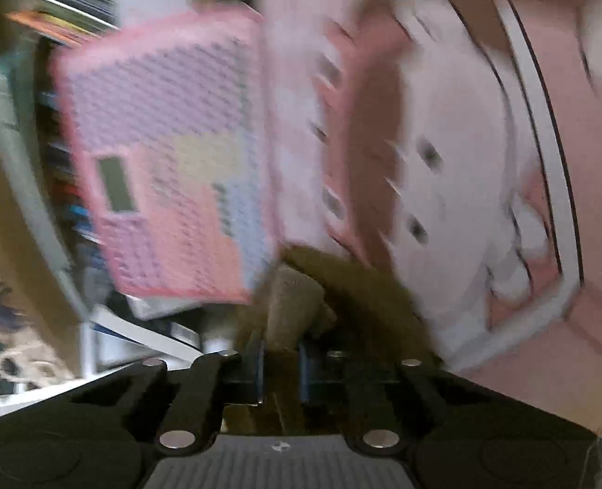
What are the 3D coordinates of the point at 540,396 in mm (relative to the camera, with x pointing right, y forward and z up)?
(91, 98, -55)

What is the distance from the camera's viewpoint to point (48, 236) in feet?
1.074

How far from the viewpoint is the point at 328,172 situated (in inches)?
8.64

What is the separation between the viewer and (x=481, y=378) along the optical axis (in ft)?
0.424

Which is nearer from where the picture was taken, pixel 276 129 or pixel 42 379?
pixel 276 129

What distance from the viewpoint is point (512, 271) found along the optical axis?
107 mm

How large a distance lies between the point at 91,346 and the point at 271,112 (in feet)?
1.548

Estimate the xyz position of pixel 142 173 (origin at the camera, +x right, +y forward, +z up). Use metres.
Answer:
(-0.156, 0.314, 0.072)

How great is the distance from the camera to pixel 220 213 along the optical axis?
0.337 m

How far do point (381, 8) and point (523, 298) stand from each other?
0.131 metres

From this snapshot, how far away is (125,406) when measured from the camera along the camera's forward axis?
6.0cm

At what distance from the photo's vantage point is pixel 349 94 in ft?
0.562

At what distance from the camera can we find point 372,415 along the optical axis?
63 millimetres

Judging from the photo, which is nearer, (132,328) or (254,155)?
(254,155)

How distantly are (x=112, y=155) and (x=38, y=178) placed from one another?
3.58 inches

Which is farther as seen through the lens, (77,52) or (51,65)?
(51,65)

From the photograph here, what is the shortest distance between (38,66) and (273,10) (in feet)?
0.815

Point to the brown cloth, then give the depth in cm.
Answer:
[295, 304], 11.9 cm

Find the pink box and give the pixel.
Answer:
(169, 170)
